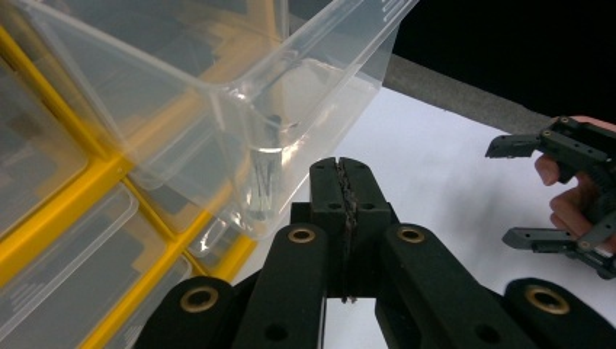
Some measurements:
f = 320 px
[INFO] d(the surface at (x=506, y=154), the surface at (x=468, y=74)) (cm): 110.4
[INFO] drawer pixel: (x=218, y=87)
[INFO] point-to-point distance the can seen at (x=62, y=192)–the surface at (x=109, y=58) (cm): not in the image
